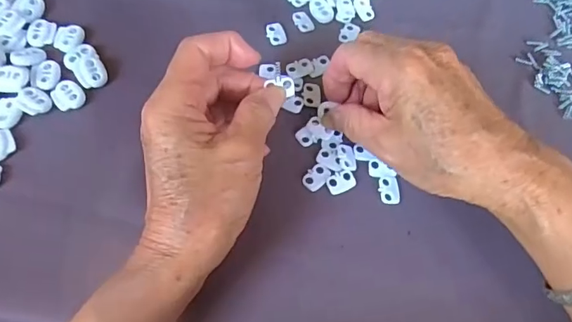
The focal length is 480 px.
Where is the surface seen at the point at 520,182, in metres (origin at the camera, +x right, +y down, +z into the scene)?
(0.114, 0.010, 0.232)

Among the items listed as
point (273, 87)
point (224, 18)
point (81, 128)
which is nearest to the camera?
point (273, 87)

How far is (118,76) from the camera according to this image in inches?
13.10

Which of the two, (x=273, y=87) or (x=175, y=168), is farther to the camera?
(x=273, y=87)

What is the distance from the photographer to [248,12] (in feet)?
1.184

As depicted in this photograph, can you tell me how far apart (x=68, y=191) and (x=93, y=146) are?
3.3 cm

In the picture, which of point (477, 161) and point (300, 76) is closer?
point (477, 161)

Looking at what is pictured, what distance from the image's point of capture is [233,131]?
25.3 centimetres

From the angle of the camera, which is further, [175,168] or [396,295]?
[396,295]

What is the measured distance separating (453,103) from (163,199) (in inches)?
6.02

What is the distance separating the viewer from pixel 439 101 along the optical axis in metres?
0.246

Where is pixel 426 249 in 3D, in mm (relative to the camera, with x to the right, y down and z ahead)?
(86, 54, 292)

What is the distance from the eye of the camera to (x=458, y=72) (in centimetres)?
25.7

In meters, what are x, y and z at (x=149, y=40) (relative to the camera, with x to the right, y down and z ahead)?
(-0.098, -0.087, 0.345)

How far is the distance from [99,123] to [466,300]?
0.840 ft

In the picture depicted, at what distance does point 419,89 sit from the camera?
24.9cm

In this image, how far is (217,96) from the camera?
285 millimetres

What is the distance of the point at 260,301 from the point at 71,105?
7.09 inches

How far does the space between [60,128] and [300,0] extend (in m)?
0.196

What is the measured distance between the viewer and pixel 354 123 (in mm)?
287

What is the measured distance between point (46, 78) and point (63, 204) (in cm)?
9.1

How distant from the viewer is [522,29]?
1.208 feet

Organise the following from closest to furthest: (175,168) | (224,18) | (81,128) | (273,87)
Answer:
1. (175,168)
2. (273,87)
3. (81,128)
4. (224,18)
